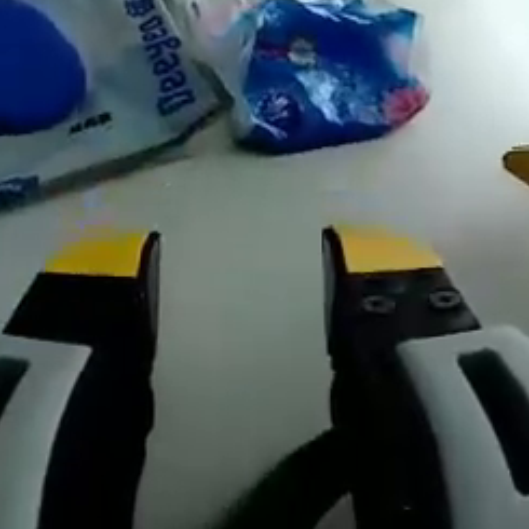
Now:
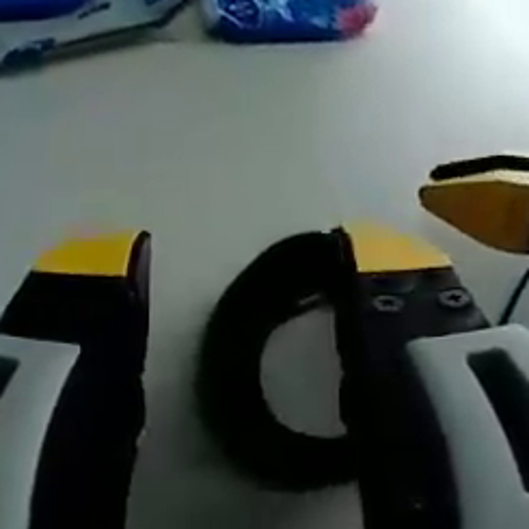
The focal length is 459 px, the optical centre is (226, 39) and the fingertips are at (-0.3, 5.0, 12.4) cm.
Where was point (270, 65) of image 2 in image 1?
[312, 184]
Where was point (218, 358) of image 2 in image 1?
out of view
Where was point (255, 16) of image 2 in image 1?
[294, 119]
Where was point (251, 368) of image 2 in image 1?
out of view
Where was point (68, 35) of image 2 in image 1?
[57, 168]
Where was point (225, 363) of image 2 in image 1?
out of view
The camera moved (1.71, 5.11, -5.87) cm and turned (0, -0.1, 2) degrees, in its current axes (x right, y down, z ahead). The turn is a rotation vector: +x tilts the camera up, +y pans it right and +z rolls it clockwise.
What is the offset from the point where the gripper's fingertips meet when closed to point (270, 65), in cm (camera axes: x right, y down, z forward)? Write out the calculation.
In image 1: (312, 184)
Lens distortion: small
With the camera's turn undone = (312, 184) rotated by (0, 0.1, -2) degrees = (318, 181)
Shift in y = 181 − 65 = 116 px
Pixels from centre = 181 − 39 = 142 px
Depth = (focal length × move down − pixels from centre × move ahead) ÷ shift = (459 × 5.11 − 142 × (-5.87)) ÷ 116 = (2345.49 − (-833.54)) ÷ 116 = 3179.03 ÷ 116 = 27.4 cm
Right of the camera = (x − centre x) × depth ÷ focal length = (270 − 226) × 27.4 ÷ 459 = 2.6 cm
Down from the camera = (y − centre y) × depth ÷ focal length = (65 − 39) × 27.4 ÷ 459 = 1.6 cm
From the fingertips = (right, down, depth) − fingertips = (2.6, 1.6, 27.4) − (-0.3, 5.0, 12.4) = (2.9, -3.4, 15.0) cm
Between the fingers? no
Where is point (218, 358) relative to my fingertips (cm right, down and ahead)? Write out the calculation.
In image 1: out of view, so can't triangulate
Depth ≈ 13.2 cm
Right of the camera ≈ -0.3 cm
Down from the camera ≈ 11.2 cm
From the fingertips = (right, down, depth) − fingertips = (-0.3, 11.2, 13.2) − (-0.3, 5.0, 12.4) = (0.0, 6.2, 0.8) cm
Between the fingers? no
